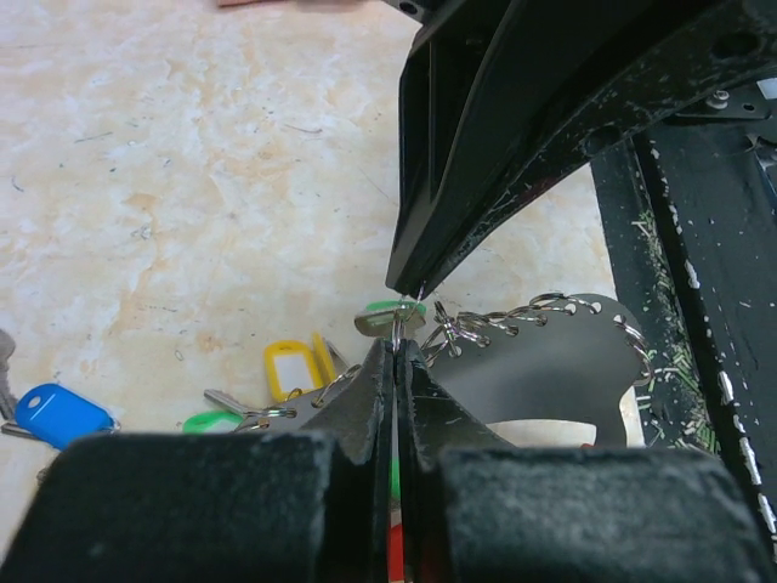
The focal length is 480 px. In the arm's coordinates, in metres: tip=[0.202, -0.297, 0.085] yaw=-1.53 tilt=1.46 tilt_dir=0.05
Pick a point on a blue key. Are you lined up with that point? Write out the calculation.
Blue key: at (57, 415)
Where the gripper would land if lowered straight down: (410, 428)
Gap right in the picture ≈ -0.158 m
Gap up in the picture ≈ 0.002 m
Picture right, in the arm's axes = (cos(yaw), sin(yaw)) = (cos(-1.53), sin(-1.53)) = (0.041, -0.999)
Picture up, in the arm's axes = (-sin(yaw), cos(yaw)) = (0.999, 0.041)
Move = gap right · picture right + gap up · picture up = -0.158 · (0.041, -0.999) + 0.002 · (0.999, 0.041) = (-0.004, 0.158) m
New position = tip + move = (0.202, -0.297) + (-0.004, 0.158) = (0.198, -0.139) m
Distance to move = √((-0.004)² + 0.158²) = 0.158 m
Lined up (within 0.02 m)? 0.158 ≥ 0.02, so no
